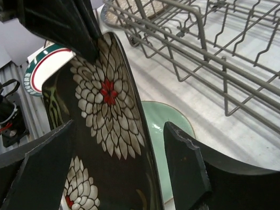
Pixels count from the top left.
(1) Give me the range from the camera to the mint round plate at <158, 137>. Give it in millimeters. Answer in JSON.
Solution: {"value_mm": 371}
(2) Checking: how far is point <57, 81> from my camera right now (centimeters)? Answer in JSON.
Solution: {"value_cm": 27.1}
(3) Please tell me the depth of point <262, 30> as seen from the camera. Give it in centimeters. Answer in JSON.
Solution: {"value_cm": 42.9}
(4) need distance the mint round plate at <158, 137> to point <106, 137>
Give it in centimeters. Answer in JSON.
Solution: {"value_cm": 15.8}
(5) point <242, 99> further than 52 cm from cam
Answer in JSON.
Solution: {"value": false}
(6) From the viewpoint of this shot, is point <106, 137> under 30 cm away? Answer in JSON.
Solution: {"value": true}
